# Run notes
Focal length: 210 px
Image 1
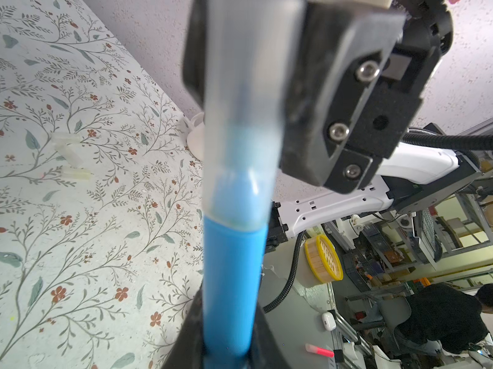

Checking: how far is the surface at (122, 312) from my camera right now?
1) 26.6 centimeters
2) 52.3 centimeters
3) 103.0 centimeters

1)

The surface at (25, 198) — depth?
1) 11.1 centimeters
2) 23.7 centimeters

2)

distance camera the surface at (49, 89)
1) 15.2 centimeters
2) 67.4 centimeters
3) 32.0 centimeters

3)

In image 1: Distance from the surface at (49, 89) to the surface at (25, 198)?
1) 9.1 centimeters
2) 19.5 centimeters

2)

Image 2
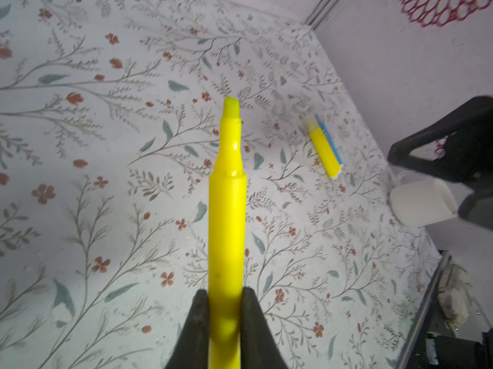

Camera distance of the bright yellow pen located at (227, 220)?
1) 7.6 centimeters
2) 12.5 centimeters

1)

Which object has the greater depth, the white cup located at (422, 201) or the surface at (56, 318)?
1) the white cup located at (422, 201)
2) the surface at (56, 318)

1)

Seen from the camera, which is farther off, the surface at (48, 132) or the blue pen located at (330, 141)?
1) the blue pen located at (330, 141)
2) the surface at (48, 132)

1)

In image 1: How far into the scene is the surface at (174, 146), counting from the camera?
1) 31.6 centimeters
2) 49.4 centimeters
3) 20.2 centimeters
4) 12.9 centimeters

2)

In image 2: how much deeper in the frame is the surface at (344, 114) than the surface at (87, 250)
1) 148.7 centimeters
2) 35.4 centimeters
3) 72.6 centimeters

2)

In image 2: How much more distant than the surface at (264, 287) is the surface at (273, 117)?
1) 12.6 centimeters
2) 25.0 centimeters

1)

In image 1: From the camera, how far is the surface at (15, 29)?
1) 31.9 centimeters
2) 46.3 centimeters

1)

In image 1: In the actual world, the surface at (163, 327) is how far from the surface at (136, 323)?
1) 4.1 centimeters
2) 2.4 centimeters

1)

